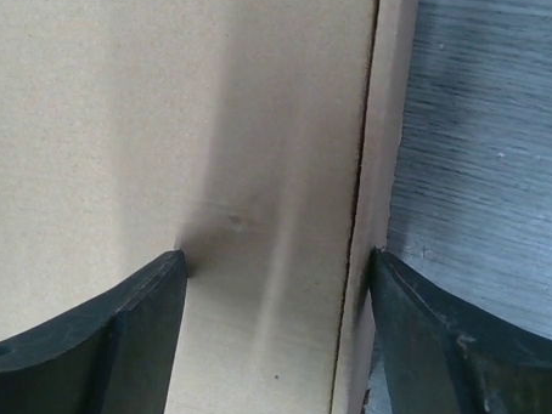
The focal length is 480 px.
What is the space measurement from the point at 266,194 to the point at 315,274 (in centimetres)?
2.8

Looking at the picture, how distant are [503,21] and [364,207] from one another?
0.259 feet

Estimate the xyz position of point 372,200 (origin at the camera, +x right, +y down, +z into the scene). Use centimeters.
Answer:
(2.7, -0.2, 13.4)

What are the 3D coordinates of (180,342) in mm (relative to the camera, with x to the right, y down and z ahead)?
(-33, 47, 167)

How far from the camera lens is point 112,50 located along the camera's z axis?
0.142m

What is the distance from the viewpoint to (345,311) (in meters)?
0.143

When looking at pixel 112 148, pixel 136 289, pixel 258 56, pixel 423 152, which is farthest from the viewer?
pixel 423 152

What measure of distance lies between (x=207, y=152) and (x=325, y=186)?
37 millimetres

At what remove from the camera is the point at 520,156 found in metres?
0.161

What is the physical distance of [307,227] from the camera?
0.456 ft

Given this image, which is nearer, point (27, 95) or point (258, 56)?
point (258, 56)

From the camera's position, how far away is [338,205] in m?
0.135

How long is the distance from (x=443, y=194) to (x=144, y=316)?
0.116m

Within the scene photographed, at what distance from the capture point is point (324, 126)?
13.0cm

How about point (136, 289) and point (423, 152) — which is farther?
point (423, 152)

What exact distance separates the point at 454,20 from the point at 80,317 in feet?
0.469

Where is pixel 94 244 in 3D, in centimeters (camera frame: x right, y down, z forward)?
(-6.2, 1.3, 16.4)

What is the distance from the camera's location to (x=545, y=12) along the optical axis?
0.146 m

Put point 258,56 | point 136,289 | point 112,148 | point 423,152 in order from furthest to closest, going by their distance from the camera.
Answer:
point 423,152
point 112,148
point 258,56
point 136,289

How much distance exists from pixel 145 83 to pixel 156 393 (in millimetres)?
87

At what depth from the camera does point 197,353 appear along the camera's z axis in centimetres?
16.6

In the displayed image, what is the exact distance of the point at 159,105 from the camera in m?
0.143

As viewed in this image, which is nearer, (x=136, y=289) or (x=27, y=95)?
(x=136, y=289)
